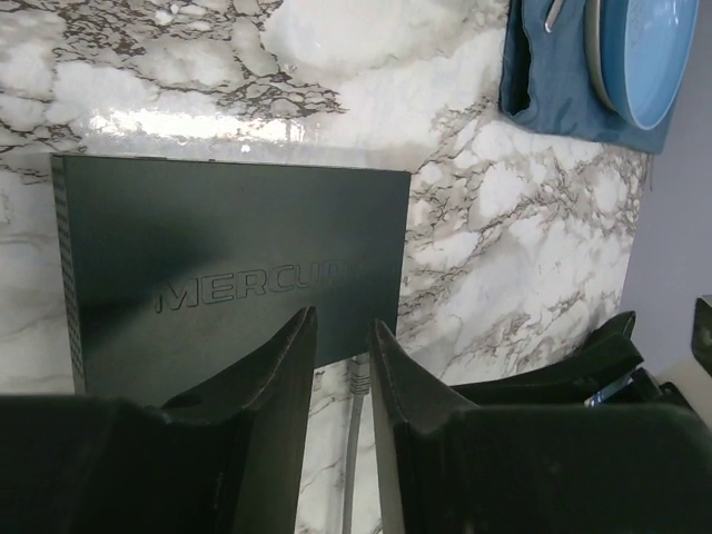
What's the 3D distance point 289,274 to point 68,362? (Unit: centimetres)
roughly 9.2 centimetres
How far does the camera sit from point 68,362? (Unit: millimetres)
165 millimetres from the camera.
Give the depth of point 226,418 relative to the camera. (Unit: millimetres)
I'd say 66 millimetres.
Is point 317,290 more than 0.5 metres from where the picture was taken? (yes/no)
no
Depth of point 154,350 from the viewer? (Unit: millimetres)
About 161 millimetres.
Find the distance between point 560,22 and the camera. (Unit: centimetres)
It's about 33.7 centimetres away.
